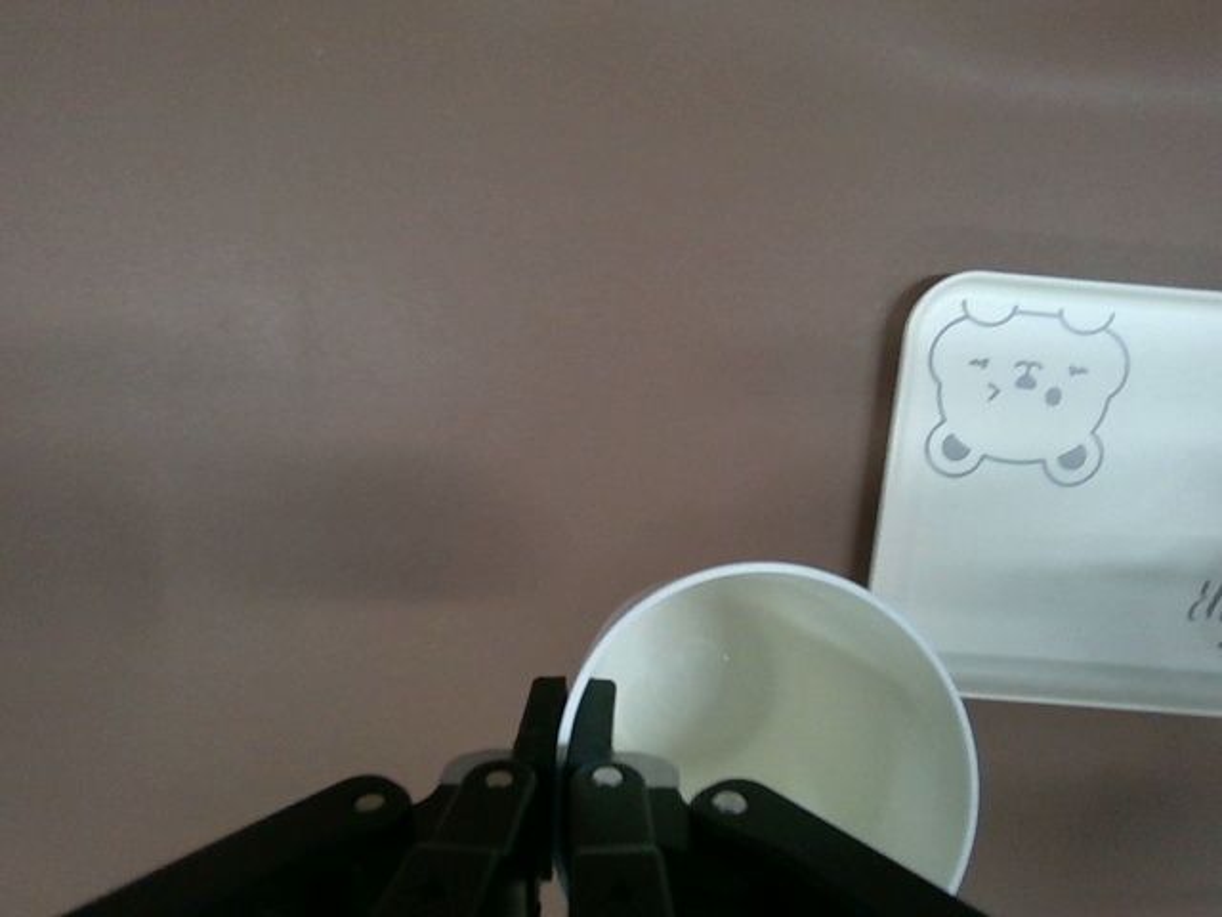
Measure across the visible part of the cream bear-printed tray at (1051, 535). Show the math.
True size ≈ 22.4 cm
Opposite edges: (1042, 700), (1072, 281)
Apparent size = √((1072 - 1042)² + (700 - 281)²) = 420 px
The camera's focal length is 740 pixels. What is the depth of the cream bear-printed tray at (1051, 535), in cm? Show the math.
Depth = focal length × true size / apparent size = 740 × 22.4 / 420 = 39.5 cm
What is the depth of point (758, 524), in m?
0.394
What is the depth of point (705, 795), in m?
0.113
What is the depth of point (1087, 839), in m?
0.421
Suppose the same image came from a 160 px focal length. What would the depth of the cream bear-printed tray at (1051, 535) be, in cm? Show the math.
Depth = focal length × true size / apparent size = 160 × 22.4 / 420 = 8.5 cm
